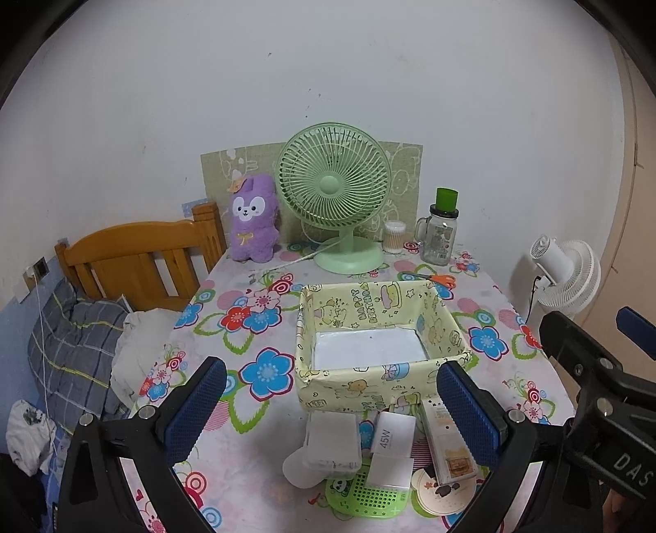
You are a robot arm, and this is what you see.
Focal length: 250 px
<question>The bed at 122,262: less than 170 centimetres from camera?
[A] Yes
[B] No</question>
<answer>A</answer>
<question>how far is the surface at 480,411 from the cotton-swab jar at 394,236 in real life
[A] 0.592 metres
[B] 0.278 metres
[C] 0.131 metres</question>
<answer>A</answer>
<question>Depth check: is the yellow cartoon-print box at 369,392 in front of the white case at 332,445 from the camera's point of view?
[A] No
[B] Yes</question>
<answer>A</answer>
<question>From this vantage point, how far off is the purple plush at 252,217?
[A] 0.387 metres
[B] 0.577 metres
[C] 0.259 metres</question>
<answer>B</answer>
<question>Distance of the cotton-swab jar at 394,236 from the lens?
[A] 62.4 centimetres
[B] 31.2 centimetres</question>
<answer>A</answer>
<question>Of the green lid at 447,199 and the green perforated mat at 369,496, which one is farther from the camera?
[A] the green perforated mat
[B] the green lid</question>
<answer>B</answer>
